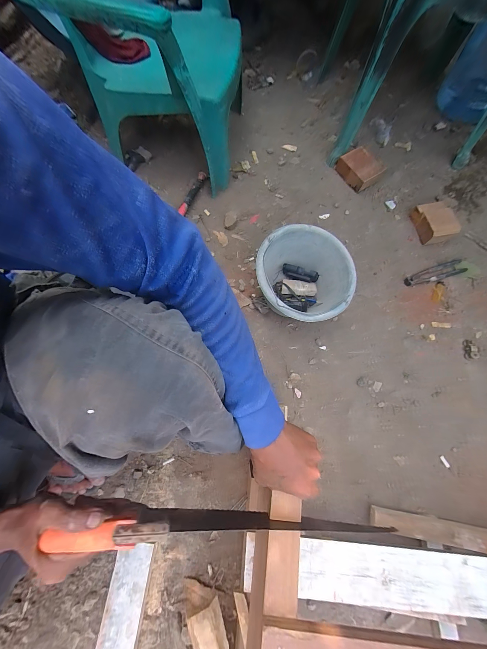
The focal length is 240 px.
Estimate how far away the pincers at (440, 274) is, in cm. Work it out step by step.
Endpoints: (404, 285), (465, 262)
Real span ≈ 21.0 cm
Apparent span = √((465 - 404)² + (285 - 262)²) = 65 px
Depth = focal length × real span / apparent span = 240 × 21.0 / 65 = 77.5 cm
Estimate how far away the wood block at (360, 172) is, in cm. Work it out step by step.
Endpoints: (344, 154), (374, 183)
Real span ≈ 15.2 cm
Apparent span = √((374 - 344)² + (183 - 154)²) = 42 px
Depth = focal length × real span / apparent span = 240 × 15.2 / 42 = 86.9 cm
